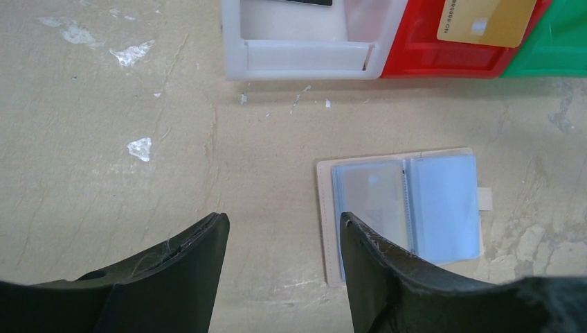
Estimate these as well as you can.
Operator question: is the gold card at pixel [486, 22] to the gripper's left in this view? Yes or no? no
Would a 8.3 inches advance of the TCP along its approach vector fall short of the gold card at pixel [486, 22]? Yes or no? no
